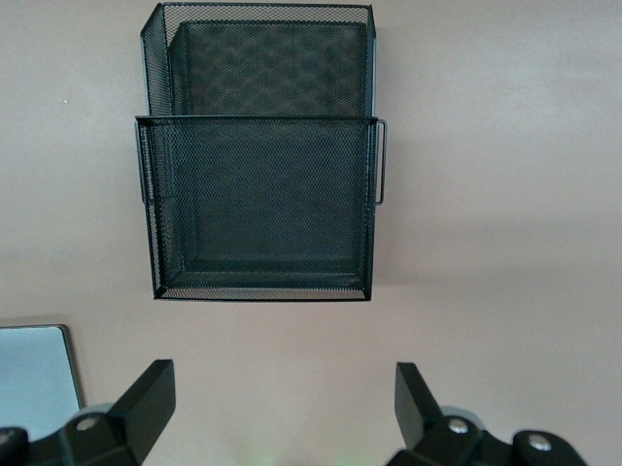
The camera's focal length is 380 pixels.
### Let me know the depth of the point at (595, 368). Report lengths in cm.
It's 60.5 cm away.

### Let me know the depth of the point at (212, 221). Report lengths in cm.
It's 54.8 cm away.

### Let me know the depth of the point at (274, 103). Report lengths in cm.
It's 51.6 cm away.

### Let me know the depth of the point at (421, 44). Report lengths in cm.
It's 50.0 cm away.

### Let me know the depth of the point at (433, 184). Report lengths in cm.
It's 54.1 cm away.

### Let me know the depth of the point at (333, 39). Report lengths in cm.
It's 49.7 cm away.

